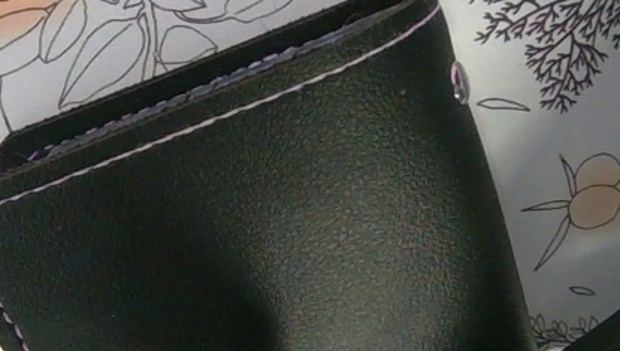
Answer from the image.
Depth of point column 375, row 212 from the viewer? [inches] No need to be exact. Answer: 4 inches.
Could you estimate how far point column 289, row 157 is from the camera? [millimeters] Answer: 92 millimeters.
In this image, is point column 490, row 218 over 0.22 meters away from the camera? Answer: Nope.
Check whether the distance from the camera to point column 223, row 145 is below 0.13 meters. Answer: Yep.
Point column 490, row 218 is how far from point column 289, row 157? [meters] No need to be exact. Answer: 0.04 meters.
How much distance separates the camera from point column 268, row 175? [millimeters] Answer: 92 millimeters.
